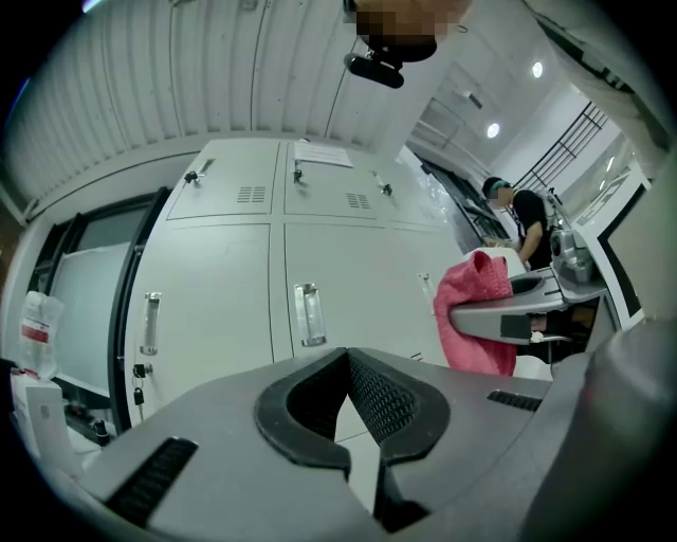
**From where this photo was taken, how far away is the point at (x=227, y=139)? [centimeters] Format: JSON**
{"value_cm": 45}

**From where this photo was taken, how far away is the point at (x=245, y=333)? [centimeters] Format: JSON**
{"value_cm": 22}

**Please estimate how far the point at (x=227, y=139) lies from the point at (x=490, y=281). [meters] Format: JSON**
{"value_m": 0.86}

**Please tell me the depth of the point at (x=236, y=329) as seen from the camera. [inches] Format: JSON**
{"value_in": 9}

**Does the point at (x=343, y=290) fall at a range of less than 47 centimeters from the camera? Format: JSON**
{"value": true}

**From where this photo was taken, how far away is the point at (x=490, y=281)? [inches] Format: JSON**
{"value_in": 4}

